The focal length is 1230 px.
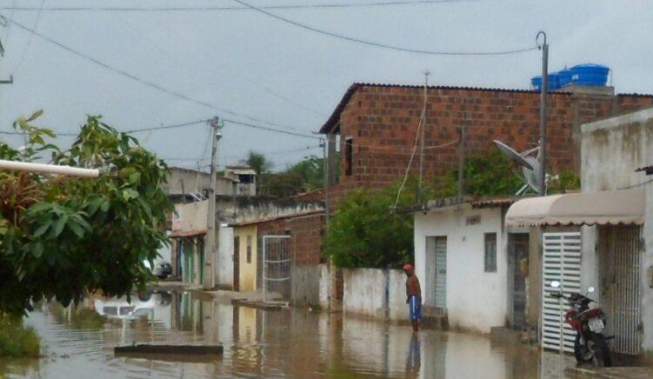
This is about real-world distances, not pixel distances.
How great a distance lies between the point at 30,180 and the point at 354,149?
2660cm

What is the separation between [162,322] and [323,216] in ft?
39.7

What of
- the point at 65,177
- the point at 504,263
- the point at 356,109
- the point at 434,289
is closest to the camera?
the point at 65,177

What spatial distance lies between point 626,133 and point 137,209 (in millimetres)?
10531

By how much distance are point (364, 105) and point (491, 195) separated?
507 centimetres

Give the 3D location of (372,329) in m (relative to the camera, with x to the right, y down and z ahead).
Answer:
(1.15, 3.50, 30.64)

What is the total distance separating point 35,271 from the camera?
13510mm

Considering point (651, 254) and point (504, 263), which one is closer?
point (651, 254)

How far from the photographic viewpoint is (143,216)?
13.4 m

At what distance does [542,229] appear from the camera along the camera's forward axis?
79.5ft

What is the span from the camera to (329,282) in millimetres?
40654

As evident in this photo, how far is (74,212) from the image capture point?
42.3ft

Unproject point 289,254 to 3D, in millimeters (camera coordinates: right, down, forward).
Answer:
(-1448, 2510, 47670)

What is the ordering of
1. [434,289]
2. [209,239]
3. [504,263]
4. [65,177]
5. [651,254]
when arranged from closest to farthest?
1. [65,177]
2. [651,254]
3. [504,263]
4. [434,289]
5. [209,239]

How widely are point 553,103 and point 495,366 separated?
22.2 m

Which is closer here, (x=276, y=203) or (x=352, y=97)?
(x=352, y=97)

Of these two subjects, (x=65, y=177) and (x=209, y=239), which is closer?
(x=65, y=177)

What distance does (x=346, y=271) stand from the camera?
1503 inches

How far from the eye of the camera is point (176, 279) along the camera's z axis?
3021 inches

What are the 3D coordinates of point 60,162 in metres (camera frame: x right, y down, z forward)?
(-3.16, -0.33, 14.66)

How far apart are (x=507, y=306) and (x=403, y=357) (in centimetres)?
532

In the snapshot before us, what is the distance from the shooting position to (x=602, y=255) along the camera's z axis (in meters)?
21.3

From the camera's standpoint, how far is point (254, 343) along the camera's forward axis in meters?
25.0
